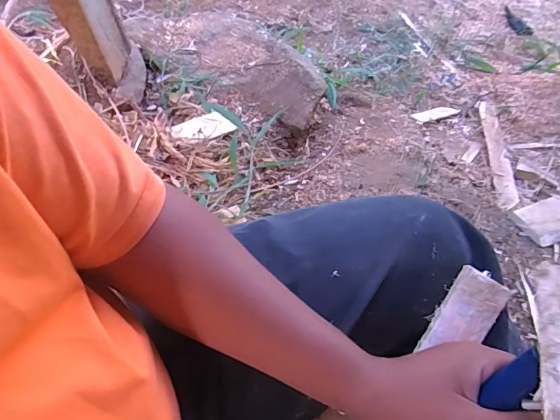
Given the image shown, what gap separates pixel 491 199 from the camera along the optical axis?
0.992 metres

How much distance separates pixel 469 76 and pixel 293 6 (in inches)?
24.70

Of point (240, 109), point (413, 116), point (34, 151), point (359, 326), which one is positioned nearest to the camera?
point (34, 151)

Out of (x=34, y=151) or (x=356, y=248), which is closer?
(x=34, y=151)

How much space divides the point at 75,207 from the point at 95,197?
1.2cm

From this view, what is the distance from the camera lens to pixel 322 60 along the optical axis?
1254mm

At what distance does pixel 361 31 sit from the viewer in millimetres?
1409

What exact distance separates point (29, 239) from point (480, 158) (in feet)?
3.730

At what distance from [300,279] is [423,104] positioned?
41.56 inches

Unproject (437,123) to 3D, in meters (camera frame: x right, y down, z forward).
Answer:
(0.448, -0.244, 1.220)

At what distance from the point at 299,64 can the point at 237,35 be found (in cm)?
15.1

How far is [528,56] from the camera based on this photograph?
1.586 metres

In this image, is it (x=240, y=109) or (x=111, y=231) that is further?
(x=240, y=109)

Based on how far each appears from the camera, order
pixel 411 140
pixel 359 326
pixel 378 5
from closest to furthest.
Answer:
pixel 359 326, pixel 411 140, pixel 378 5

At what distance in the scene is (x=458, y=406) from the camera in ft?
0.940

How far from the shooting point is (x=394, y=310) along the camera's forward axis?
1.319ft

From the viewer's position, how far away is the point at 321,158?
898mm

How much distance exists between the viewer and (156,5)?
1200 mm

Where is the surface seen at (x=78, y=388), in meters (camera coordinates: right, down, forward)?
(-0.113, 0.100, 0.241)

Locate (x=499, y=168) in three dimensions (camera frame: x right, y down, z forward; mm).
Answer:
(564, -107, 1104)

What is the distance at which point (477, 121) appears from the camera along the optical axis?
1258 mm

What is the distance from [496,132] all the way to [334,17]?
2.177 ft
